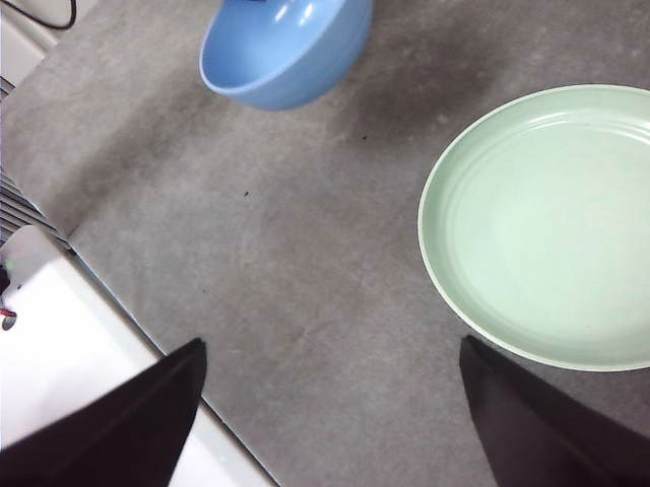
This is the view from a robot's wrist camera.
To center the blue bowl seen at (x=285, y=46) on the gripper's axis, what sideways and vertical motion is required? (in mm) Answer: 39 millimetres left, 86 millimetres up
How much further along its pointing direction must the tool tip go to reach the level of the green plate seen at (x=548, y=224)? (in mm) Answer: 195 millimetres
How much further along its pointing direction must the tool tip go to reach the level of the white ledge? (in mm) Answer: 237 millimetres
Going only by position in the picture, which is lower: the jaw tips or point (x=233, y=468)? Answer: point (x=233, y=468)
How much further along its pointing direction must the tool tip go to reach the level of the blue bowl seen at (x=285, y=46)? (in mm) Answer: 304 millimetres
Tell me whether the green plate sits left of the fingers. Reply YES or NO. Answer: NO
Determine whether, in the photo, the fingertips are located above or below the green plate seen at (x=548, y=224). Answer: below
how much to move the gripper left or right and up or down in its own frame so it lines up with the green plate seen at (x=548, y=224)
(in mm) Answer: 148 millimetres right, 31 millimetres down
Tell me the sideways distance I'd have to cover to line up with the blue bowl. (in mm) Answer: 39 millimetres left
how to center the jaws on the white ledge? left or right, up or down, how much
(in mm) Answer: 235 millimetres left, 190 millimetres down
